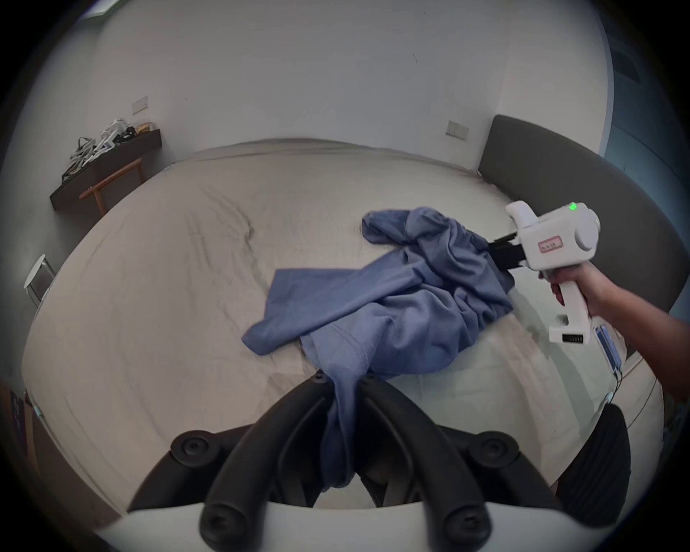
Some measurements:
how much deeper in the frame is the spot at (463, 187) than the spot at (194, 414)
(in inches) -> 24.7 inches
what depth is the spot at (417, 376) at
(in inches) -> 8.0 inches
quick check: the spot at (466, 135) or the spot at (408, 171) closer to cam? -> The spot at (408, 171)
